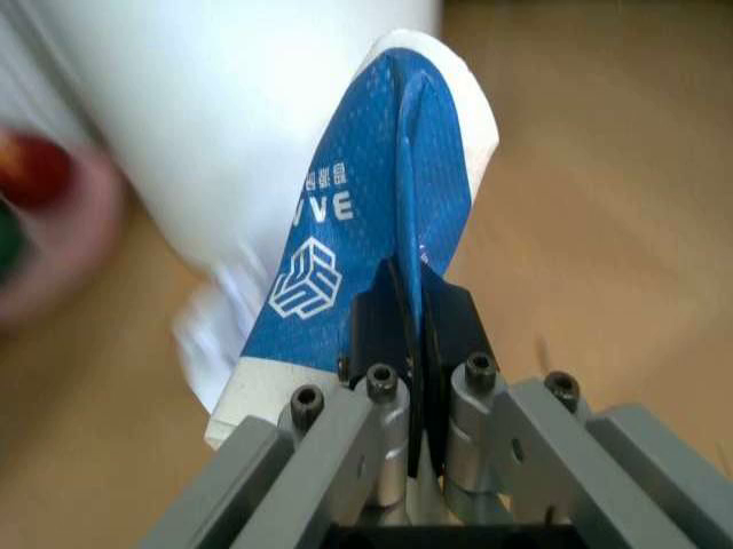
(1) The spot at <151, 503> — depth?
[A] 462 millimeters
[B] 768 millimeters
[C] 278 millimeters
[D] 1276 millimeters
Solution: [C] 278 millimeters
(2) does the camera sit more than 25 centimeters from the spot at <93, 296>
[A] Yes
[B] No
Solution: [A] Yes
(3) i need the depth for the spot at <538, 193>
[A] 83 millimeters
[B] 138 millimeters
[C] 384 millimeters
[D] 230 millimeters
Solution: [C] 384 millimeters
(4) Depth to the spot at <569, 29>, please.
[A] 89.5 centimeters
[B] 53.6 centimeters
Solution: [B] 53.6 centimeters
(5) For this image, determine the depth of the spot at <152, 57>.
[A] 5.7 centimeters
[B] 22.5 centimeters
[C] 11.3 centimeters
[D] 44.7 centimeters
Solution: [B] 22.5 centimeters
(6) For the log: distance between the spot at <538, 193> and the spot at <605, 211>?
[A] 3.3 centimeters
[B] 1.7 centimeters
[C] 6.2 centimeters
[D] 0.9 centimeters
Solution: [C] 6.2 centimeters
